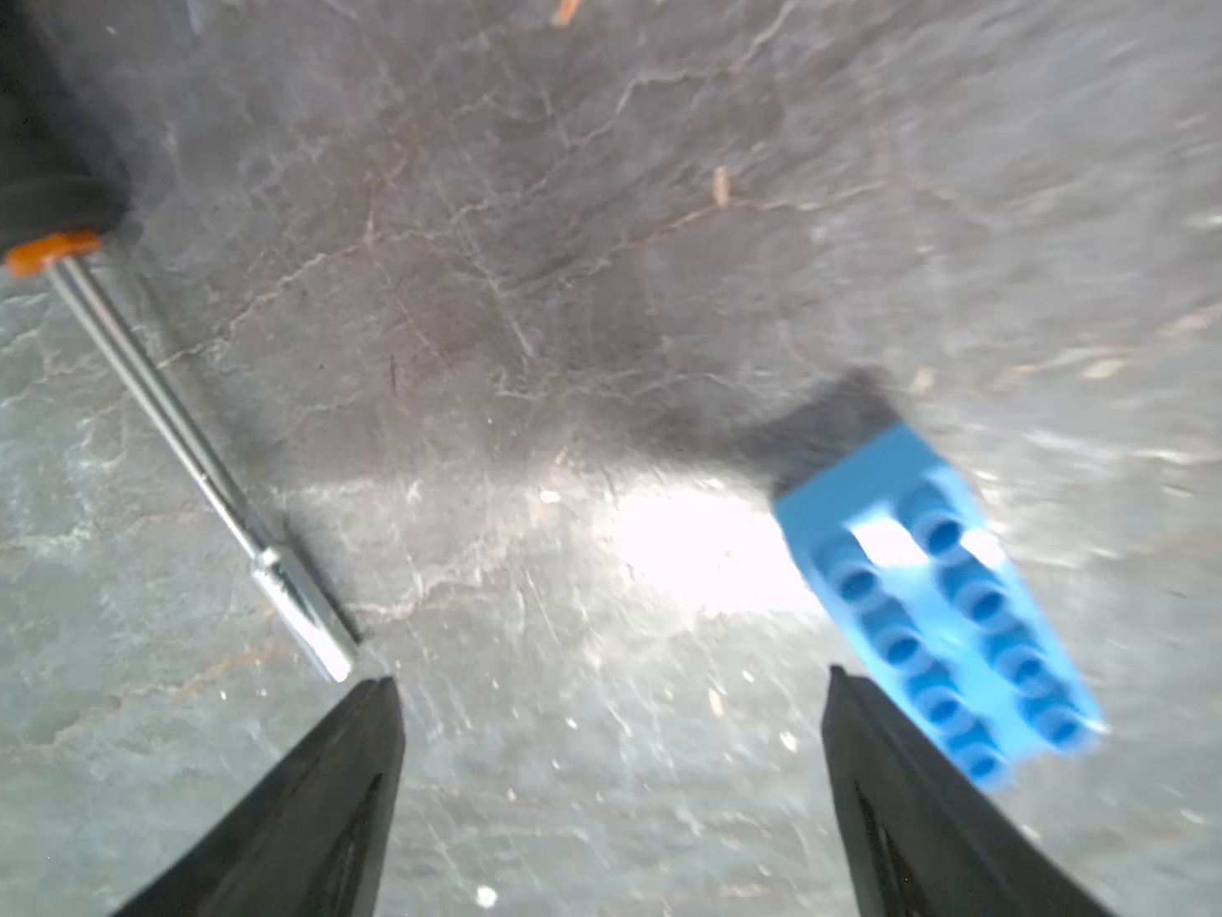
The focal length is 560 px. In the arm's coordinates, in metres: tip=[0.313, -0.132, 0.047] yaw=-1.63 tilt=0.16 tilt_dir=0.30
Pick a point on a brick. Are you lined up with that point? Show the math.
Brick: at (937, 601)
Going straight down, the gripper lands at: (611, 581)
Offset right in the picture ≈ 0.059 m
Offset up in the picture ≈ 0.016 m, after correcting for the viewing angle (in raw pixels, the point is below the landing spot)
Picture right, in the arm's axes = (cos(yaw), sin(yaw)) = (cos(-1.63), sin(-1.63)) = (-0.059, -0.998)
Picture up, in the arm's axes = (-sin(yaw), cos(yaw)) = (0.998, -0.059)
Move = offset right × picture right + offset up × picture up = 0.059 × (-0.059, -0.998) + 0.016 × (0.998, -0.059) = (0.012, -0.060) m
Target = tip + move = (0.313, -0.132) + (0.012, -0.060) = (0.325, -0.192) m
Distance to move = √(0.012² + (-0.060)²) = 0.061 m
Lined up (within 0.02 m)? 0.061 ≥ 0.02, so no
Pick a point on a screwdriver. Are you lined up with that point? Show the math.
Screwdriver: at (14, 136)
Going straight down, the gripper lands at: (611, 581)
Offset right in the picture ≈ -0.099 m
Offset up in the picture ≈ 0.089 m
Picture right, in the arm's axes = (cos(yaw), sin(yaw)) = (cos(-1.63), sin(-1.63)) = (-0.059, -0.998)
Picture up, in the arm's axes = (-sin(yaw), cos(yaw)) = (0.998, -0.059)
Move = offset right × picture right + offset up × picture up = -0.099 × (-0.059, -0.998) + 0.089 × (0.998, -0.059) = (0.095, 0.094) m
Target = tip + move = (0.313, -0.132) + (0.095, 0.094) = (0.408, -0.038) m
Distance to move = √(0.095² + 0.094²) = 0.134 m
Lined up (within 0.02 m)? 0.134 ≥ 0.02, so no
